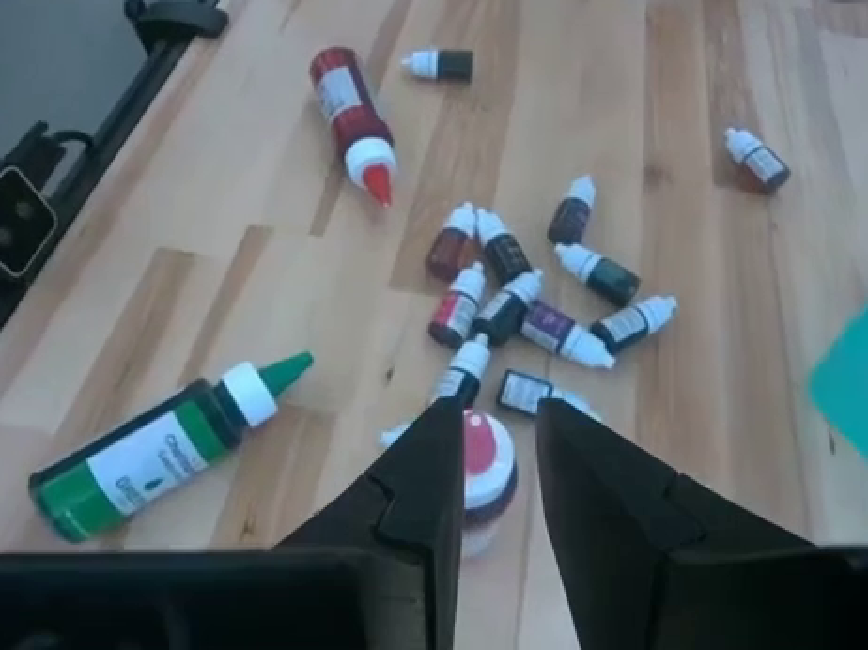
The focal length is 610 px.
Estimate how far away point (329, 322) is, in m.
0.315
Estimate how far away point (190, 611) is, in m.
0.036
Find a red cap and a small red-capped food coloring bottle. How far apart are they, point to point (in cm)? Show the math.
Red cap: pixel (374, 177), depth ~ 33.8 cm
Small red-capped food coloring bottle: pixel (337, 76), depth ~ 36.3 cm
Difference across the image ~ 7.1 cm
Depth difference = 36.3 - 33.8 = 2.5 cm
Total distance = sqrt(difference across the image**2 + depth difference**2) = sqrt(7.1**2 + 2.5**2) = 7.5 cm
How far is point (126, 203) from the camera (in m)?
0.351
